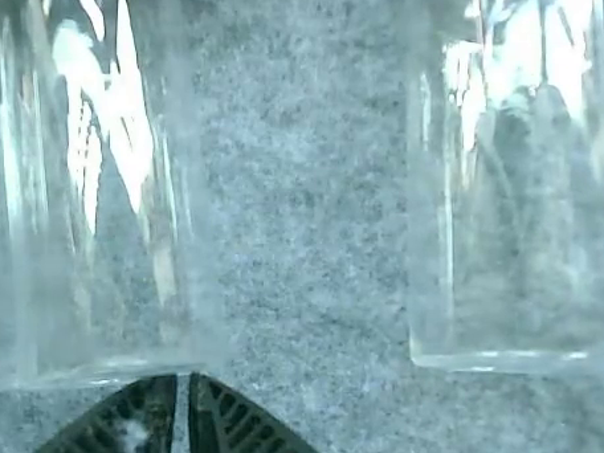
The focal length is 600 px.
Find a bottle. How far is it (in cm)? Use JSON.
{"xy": [118, 298], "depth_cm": 14.3}
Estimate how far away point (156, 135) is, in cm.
14.7
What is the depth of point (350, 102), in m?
0.146
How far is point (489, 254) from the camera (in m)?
0.137
